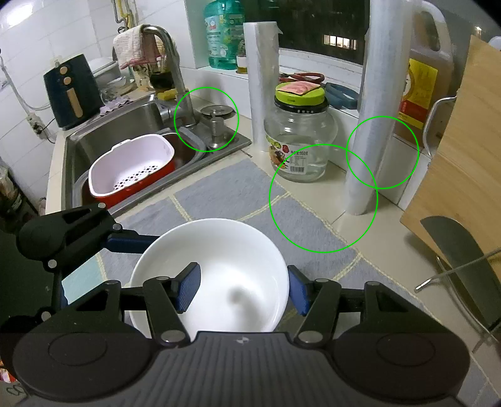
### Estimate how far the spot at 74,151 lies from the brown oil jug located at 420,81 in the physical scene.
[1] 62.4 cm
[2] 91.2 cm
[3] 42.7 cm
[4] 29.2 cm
[2] 91.2 cm

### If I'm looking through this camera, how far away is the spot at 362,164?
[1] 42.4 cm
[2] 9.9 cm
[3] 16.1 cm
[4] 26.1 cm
[4] 26.1 cm

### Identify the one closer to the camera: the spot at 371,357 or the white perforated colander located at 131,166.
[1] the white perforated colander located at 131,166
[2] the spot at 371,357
[2] the spot at 371,357

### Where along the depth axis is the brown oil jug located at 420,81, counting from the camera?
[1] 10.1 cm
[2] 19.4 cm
[2] 19.4 cm

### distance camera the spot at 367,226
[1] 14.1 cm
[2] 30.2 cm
[2] 30.2 cm

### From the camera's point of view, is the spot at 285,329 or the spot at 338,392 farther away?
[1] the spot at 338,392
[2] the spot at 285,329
[2] the spot at 285,329

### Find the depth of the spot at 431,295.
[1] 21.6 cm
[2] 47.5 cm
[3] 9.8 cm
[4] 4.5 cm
[1] 21.6 cm

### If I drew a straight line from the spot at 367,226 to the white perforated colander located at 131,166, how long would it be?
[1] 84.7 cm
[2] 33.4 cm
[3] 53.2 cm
[3] 53.2 cm

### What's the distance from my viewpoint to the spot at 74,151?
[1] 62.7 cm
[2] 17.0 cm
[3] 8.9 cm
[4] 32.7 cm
[1] 62.7 cm

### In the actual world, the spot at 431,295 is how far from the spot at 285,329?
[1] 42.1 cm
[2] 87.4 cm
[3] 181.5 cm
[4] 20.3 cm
[4] 20.3 cm

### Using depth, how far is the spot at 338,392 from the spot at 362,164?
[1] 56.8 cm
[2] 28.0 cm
[2] 28.0 cm

